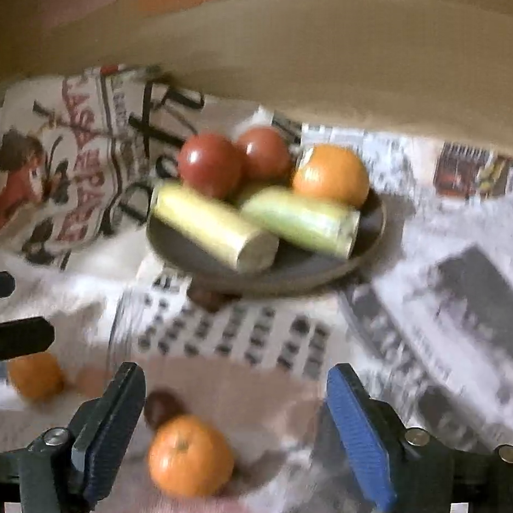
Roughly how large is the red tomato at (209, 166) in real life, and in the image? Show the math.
Physical size ≈ 4.3 cm
Opposite edges: (195, 190), (227, 138)
Size in the image = sqrt((227 - 195)^2 + (190 - 138)^2) = 61 px
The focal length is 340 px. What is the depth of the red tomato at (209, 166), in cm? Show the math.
Distance from the camera = focal length * physical size / size in the image = 340 * 4.3 / 61 = 24.0 cm
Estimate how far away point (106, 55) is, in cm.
37.4
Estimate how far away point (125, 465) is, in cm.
14.8
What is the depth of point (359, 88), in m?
0.31
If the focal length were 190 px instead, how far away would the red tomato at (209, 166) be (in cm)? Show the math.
Distance from the camera = focal length * physical size / size in the image = 190 * 4.3 / 61 = 13.4 cm
